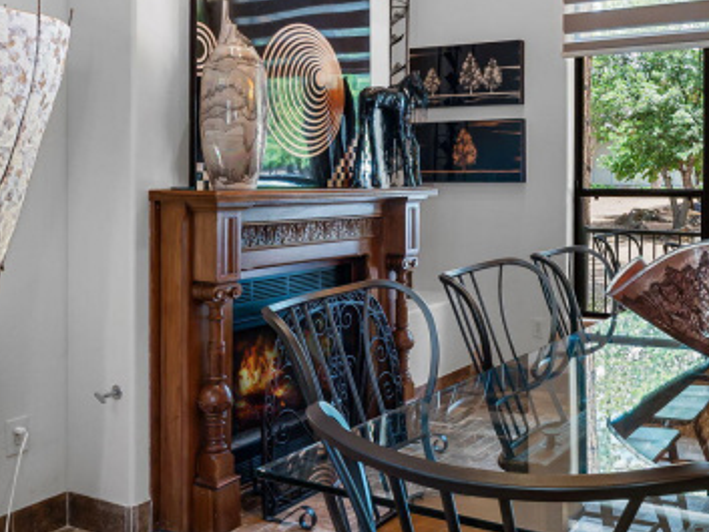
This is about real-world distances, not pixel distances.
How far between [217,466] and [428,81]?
2688mm

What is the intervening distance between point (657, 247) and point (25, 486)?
9.75 feet

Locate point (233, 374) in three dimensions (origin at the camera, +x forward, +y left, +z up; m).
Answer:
(3.08, 0.41, -0.37)

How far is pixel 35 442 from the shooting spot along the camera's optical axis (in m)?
2.91

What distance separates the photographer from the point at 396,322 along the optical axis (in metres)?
3.61

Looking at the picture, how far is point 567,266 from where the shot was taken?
4.40 meters

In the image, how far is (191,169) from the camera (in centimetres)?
297

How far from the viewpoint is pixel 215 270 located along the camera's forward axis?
2.78 meters

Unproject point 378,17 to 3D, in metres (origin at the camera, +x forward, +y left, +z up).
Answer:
(3.76, -0.11, 1.11)

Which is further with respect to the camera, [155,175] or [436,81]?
[436,81]

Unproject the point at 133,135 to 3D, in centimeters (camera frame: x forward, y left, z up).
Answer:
(276, 68, 41)

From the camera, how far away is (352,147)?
347 centimetres

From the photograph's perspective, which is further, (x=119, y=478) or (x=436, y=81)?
(x=436, y=81)

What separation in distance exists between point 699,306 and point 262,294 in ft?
5.68

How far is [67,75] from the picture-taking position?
9.54ft

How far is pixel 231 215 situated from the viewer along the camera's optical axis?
2.80m

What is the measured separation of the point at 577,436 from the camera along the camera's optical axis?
1.55m

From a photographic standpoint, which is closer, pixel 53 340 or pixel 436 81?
pixel 53 340

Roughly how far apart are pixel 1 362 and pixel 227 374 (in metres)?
0.68

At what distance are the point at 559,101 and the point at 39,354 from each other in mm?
2763

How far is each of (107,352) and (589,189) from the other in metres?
2.61
